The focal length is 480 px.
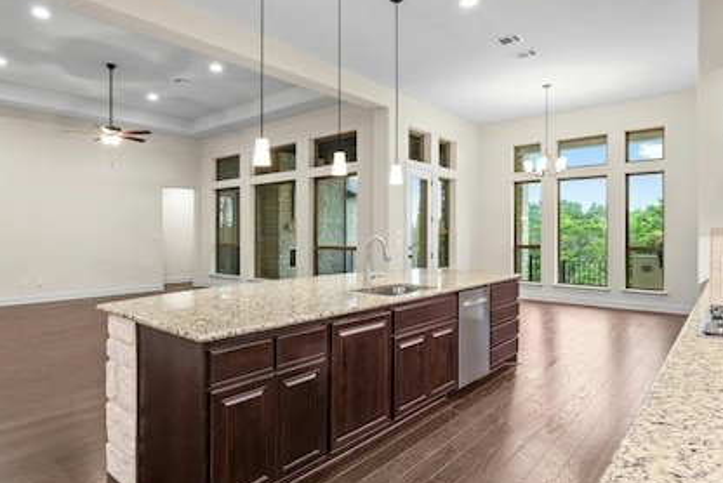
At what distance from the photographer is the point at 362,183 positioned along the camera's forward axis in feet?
24.9

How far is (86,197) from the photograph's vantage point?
333 inches

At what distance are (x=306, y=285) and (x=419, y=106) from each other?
5.10 m

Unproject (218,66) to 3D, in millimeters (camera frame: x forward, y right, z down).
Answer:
(6379, -1996, -2406)

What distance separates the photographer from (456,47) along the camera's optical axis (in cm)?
565

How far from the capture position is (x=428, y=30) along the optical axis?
514 centimetres

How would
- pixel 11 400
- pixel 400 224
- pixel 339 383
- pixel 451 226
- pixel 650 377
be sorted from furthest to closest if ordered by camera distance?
pixel 451 226, pixel 400 224, pixel 650 377, pixel 11 400, pixel 339 383

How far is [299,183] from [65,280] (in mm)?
4593

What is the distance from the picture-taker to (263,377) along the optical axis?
2.18 m

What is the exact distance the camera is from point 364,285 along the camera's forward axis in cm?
363

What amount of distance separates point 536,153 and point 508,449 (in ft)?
23.4

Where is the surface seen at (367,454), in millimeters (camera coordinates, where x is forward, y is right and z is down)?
(2852, 22, 1261)

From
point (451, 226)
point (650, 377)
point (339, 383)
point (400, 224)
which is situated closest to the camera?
point (339, 383)

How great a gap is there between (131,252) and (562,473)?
8668mm

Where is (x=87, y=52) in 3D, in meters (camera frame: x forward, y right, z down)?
(5.74, -3.49, -2.40)

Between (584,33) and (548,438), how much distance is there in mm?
4290

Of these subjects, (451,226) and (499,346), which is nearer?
(499,346)

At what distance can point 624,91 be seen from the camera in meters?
7.49

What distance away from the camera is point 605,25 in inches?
202

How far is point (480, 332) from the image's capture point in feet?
13.4

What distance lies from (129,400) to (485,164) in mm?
8441

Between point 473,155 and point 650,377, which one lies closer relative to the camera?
point 650,377
